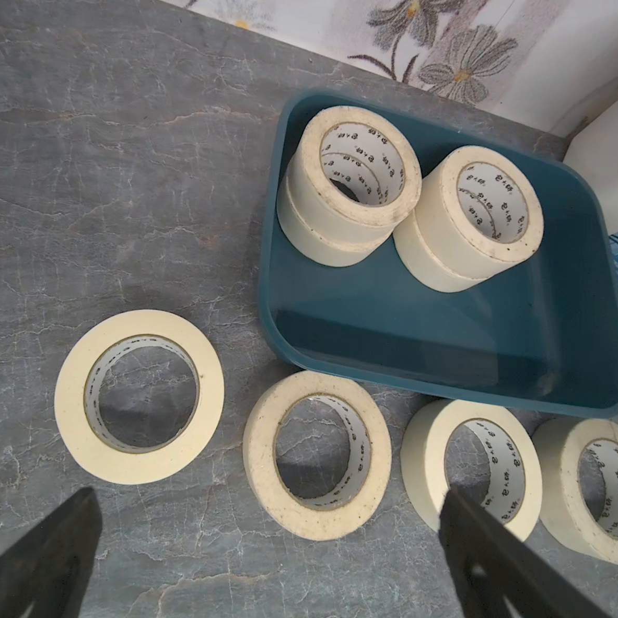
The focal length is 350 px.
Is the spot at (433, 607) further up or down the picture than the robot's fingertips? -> In the picture, the spot at (433, 607) appears further down.
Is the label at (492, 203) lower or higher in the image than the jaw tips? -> In the image, the label at (492, 203) appears higher than the jaw tips.
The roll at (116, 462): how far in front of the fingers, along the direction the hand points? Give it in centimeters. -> Roughly 10.5 cm ahead of the tips.
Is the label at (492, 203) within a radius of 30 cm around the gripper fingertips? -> no
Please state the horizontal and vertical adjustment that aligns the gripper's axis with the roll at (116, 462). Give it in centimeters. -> It's 10.1 cm to the left and 10.6 cm down.
